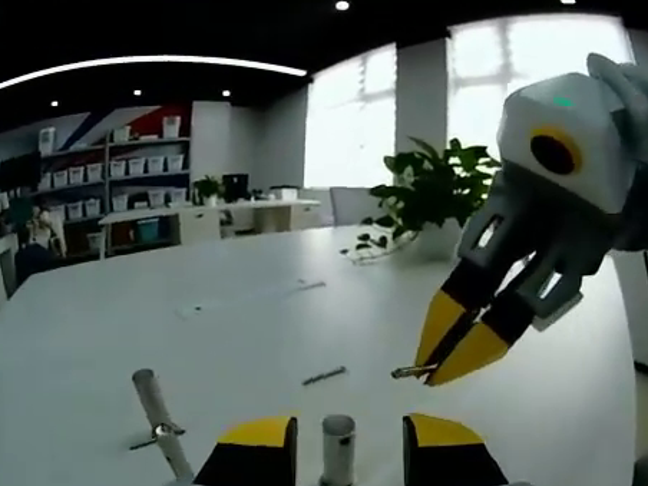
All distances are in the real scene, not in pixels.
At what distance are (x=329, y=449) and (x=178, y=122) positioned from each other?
5.654 metres

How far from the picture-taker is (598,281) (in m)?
0.681

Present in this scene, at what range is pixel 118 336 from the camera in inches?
13.88

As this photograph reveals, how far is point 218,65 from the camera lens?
430.1 centimetres

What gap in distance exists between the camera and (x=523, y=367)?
29.1 cm

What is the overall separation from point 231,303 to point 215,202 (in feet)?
9.983

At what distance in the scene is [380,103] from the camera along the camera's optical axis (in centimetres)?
338.8

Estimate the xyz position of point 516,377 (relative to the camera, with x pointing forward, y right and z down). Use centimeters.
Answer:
(27.3, 22.3, 14.9)

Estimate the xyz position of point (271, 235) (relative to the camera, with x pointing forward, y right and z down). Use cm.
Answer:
(117.0, -20.3, -3.0)

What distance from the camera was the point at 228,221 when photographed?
14.477 feet

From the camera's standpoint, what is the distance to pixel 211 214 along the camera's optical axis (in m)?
2.817

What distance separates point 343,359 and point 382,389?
0.226ft

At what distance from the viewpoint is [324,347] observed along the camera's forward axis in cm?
35.7

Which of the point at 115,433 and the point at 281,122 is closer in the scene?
the point at 115,433

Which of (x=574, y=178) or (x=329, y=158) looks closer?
(x=574, y=178)

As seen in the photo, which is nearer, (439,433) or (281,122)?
(439,433)

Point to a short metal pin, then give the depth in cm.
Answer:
(339, 453), 14.6 cm

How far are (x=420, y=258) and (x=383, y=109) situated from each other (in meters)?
3.052
